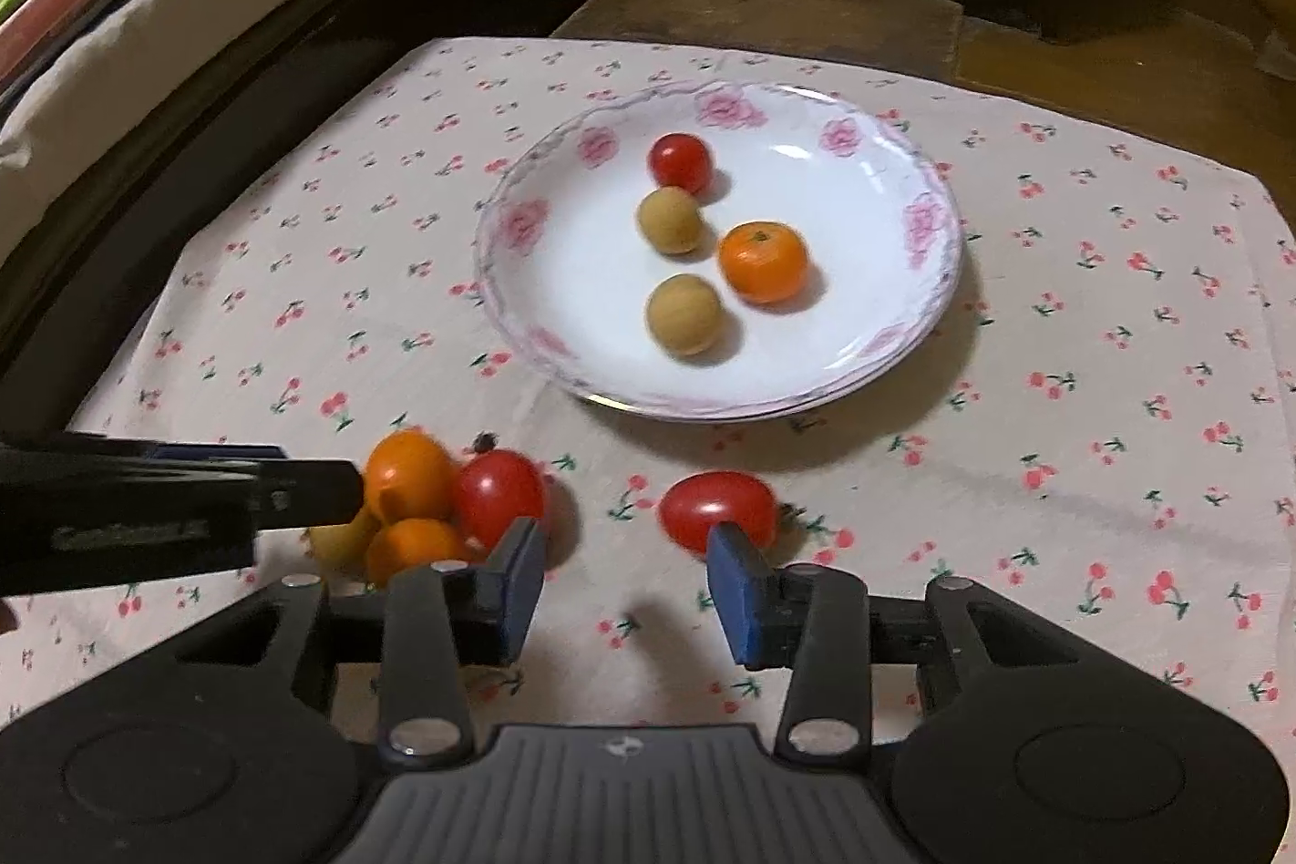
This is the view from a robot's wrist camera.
Considering only width, is the tan fruit @ x=685, y=310 narrow enough to pass between fingers opened to 5.7 cm? yes
The plate @ x=569, y=273 is the goal: which vertical direction on screen gets the cherry tomato @ x=705, y=499 there? up
Considering the location of the oval tomato @ x=498, y=487, what displacement along the camera's left/right, up/down and forward/back would the cherry tomato @ x=705, y=499 need to reach it? Report lengths in centimeters. Use signs: + is right and down and forward. (-6.3, -0.2, 1.1)
with the oval tomato @ x=498, y=487 as reference, is the tan fruit @ x=685, y=310 up or down in the image up
